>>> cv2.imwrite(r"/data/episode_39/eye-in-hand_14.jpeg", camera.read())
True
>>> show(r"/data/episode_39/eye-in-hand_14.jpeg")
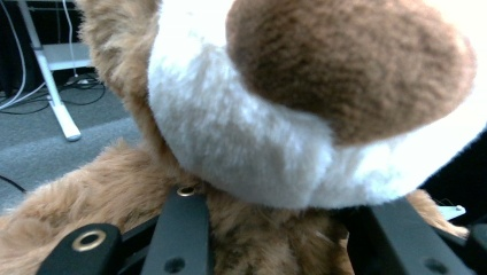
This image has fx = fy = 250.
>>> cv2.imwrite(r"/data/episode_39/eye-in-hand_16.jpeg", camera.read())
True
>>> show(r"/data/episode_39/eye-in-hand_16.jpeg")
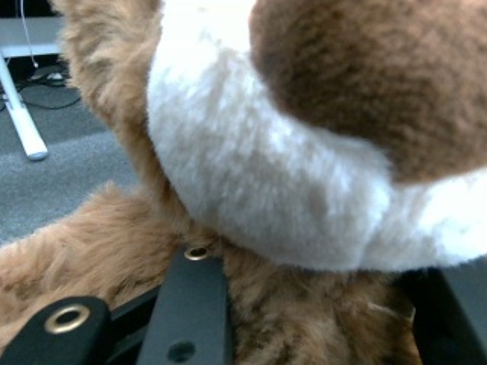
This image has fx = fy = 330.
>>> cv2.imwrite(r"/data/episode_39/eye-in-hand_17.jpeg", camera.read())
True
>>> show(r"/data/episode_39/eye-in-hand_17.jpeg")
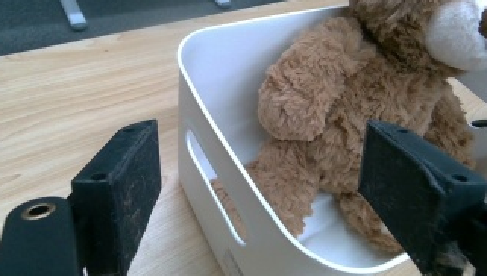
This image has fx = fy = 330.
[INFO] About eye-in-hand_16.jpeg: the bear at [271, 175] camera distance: 56 millimetres
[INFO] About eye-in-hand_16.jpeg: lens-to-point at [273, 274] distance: 72 millimetres
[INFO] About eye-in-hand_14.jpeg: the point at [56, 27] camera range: 1401 millimetres
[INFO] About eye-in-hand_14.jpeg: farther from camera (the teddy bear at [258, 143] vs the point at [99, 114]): the point at [99, 114]
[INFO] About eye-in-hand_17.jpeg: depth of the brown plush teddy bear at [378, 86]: 248 millimetres
